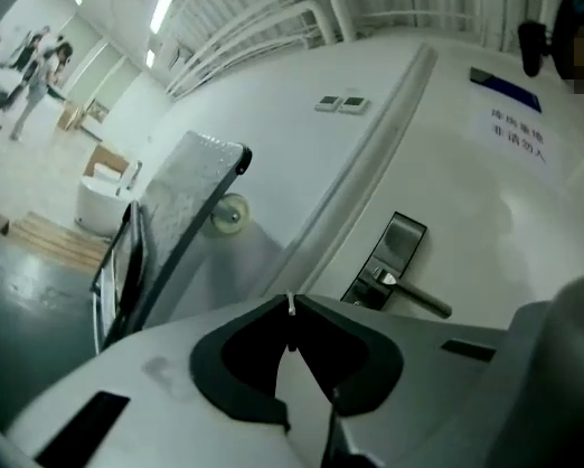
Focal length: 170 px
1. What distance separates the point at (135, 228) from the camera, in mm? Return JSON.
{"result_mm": 433}
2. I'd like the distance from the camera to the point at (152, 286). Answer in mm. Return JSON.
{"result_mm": 350}
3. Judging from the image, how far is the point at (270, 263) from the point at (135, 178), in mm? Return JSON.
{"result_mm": 2827}
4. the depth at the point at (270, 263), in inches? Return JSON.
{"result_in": 17.7}
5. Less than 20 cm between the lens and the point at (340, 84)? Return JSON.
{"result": false}
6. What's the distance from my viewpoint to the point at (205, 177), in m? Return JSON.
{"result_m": 0.386}
